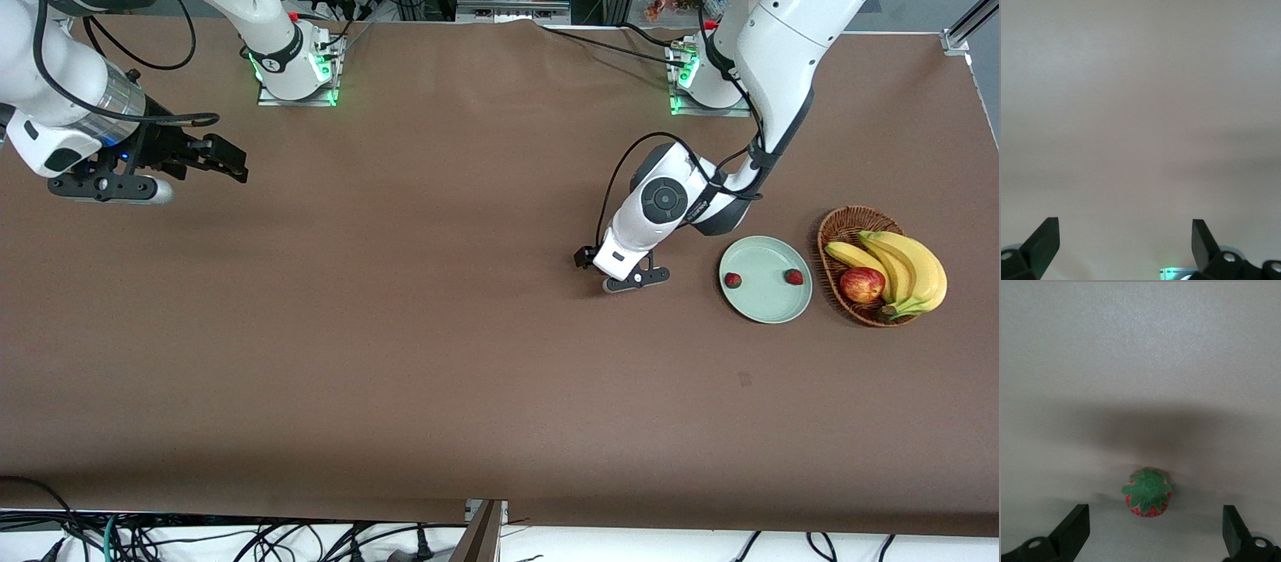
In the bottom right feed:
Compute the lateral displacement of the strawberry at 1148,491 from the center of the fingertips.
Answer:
4 mm to the left
